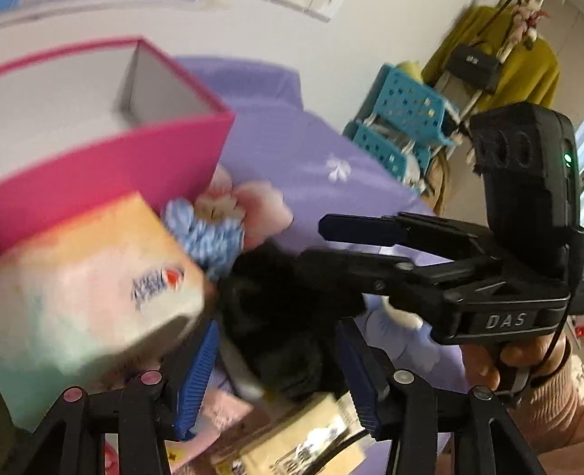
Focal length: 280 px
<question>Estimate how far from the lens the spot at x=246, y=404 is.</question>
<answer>approx. 0.133 meters</answer>
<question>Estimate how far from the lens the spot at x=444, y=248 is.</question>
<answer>approx. 0.167 meters</answer>
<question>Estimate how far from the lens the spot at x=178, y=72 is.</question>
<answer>approx. 0.184 meters</answer>
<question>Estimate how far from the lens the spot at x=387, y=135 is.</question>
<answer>approx. 0.805 meters</answer>
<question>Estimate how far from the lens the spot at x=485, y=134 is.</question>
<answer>approx. 0.128 meters</answer>
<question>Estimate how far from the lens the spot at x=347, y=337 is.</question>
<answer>approx. 0.098 meters</answer>
